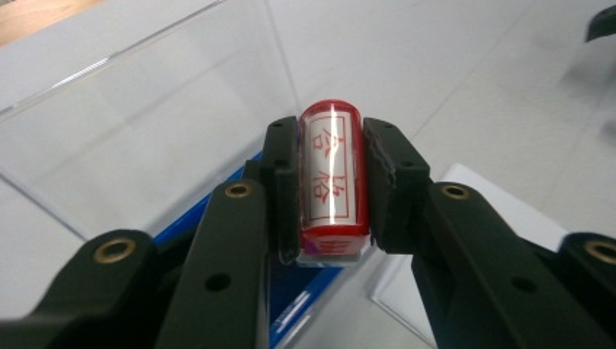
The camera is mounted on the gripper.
Question: Find a red cylindrical plastic stamp and give the pixel. It may not be in the frame, in which case answer "absent".
Answer: <330, 178>

Question: Of the spot at <291, 160> and the spot at <16, 258>, which lies nearer to the camera?
Answer: It looks like the spot at <291, 160> is nearer.

